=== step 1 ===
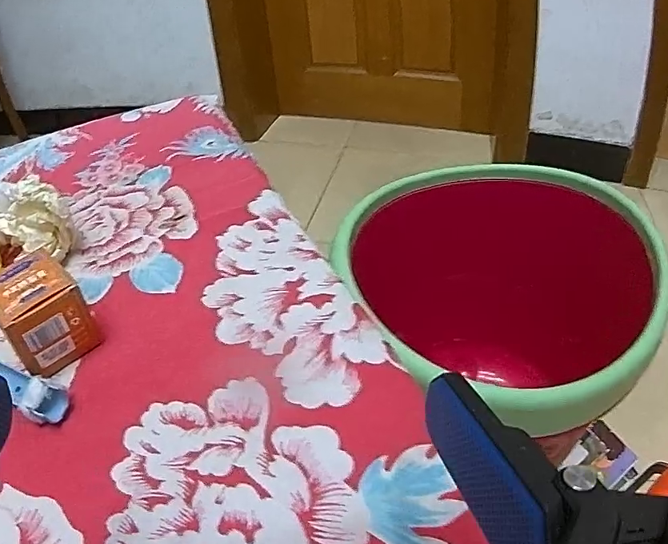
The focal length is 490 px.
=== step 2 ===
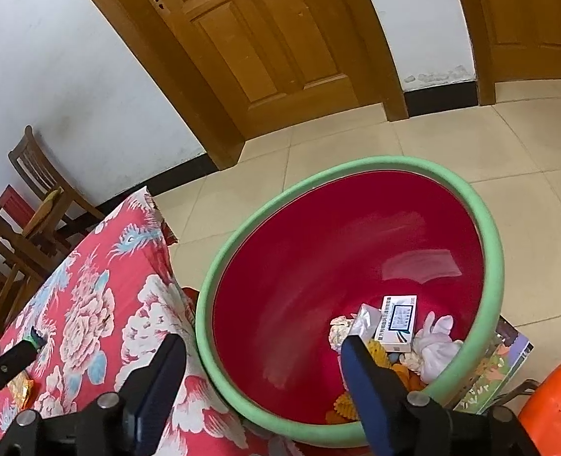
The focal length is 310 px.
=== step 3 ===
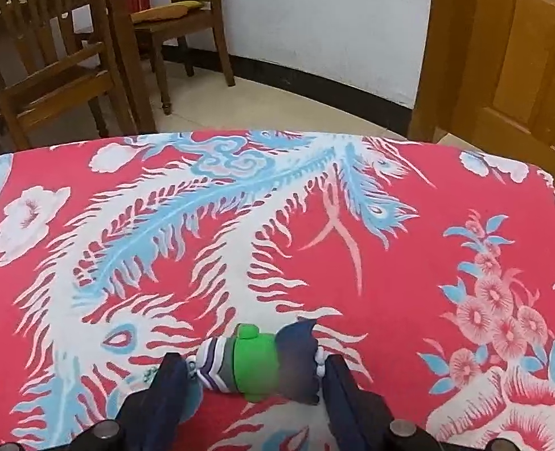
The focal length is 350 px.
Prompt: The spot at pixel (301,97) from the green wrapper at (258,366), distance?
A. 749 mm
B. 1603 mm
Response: B.

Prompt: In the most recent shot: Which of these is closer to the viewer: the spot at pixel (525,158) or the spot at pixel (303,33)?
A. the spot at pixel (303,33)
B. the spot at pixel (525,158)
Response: B.

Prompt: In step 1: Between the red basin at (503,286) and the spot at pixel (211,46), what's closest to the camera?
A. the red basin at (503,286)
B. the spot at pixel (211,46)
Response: A.

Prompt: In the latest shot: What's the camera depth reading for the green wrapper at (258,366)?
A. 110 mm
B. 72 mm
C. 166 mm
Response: A.

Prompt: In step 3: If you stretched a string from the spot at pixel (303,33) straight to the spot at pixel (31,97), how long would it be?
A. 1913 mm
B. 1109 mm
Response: B.

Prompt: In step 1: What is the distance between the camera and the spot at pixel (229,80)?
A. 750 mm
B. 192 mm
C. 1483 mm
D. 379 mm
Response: C.

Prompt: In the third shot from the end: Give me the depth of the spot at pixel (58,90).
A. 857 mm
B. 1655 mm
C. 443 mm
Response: B.

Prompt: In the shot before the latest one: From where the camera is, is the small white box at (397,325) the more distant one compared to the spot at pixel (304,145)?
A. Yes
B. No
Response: B.

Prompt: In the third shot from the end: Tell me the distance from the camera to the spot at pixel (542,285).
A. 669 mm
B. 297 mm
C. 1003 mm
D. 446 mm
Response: D.

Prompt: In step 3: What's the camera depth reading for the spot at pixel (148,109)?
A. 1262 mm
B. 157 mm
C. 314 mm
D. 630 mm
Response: A.

